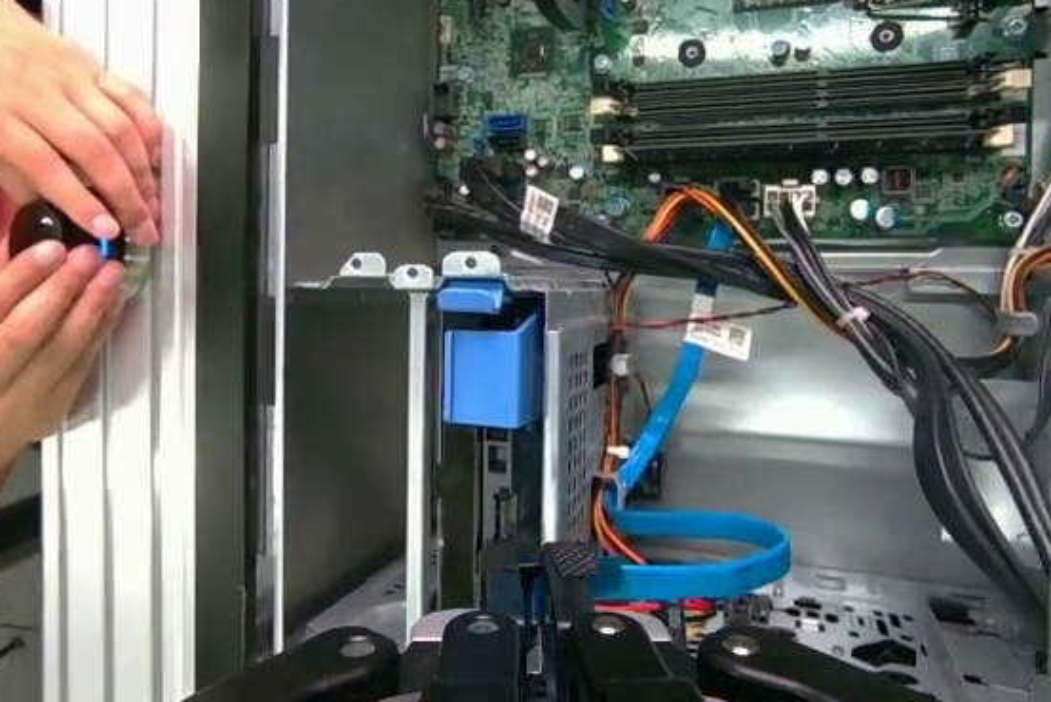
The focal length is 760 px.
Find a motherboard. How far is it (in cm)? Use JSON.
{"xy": [764, 10], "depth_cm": 31.4}
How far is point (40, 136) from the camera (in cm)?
41.6
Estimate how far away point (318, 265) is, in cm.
25.3
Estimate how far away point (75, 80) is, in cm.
43.1
